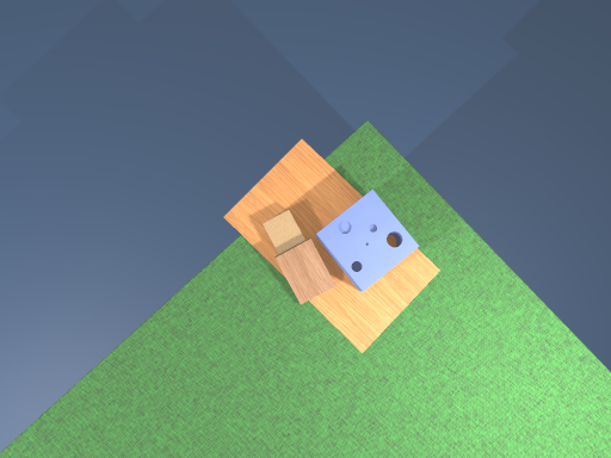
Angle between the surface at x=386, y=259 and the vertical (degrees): 90
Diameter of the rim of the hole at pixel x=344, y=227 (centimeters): 2.7
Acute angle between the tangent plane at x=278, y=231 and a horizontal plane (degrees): 0
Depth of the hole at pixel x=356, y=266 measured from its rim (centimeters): 2.7
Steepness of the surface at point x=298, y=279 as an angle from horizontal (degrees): 16
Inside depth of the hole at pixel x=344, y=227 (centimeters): 0.4
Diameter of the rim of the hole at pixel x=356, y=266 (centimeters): 2.1
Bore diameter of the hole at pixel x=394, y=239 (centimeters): 3.2
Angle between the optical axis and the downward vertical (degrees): 6
